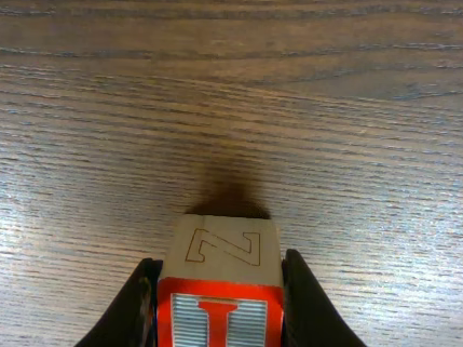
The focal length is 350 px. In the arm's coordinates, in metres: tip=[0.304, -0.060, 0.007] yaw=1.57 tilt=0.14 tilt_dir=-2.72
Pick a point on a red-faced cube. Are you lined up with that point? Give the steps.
Red-faced cube: at (219, 294)
Going straight down, the gripper lands at: (208, 277)
Error right in the image ~ 0.003 m
Error up in the image ~ 0.008 m (measured in the arm's xy plane; from this camera angle, the point appears below the landing spot)
Image right, in the arm's axes = (cos(yaw), sin(yaw)) = (cos(1.57), sin(1.57)) = (0.001, 1.000)
Image up, in the arm's axes = (-sin(yaw), cos(yaw)) = (-1.000, 0.001)
Move = error right * image right + error up * image up = 0.003 * (0.001, 1.000) + 0.008 * (-1.000, 0.001) = (-0.008, 0.003) m
Goal = tip + move = (0.304, -0.060) + (-0.008, 0.003) = (0.296, -0.057) m
Length of the move = sqrt((-0.008)**2 + 0.003**2) = 0.009 m
Lined up (within 0.02 m)? 0.009 < 0.02, so yes
